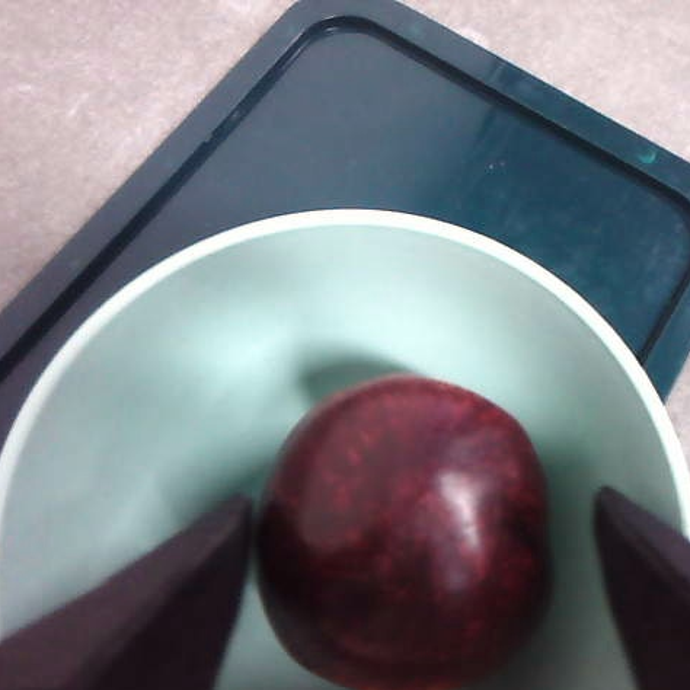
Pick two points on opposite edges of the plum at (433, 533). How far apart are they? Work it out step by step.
Physical size ≈ 5.1 cm
Edge pixels: (256, 540), (546, 530)
Apparent size = √((546 − 256)² + (540 − 530)²) = 290 px
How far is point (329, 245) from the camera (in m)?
0.143
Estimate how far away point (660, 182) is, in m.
0.207
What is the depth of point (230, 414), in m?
0.169
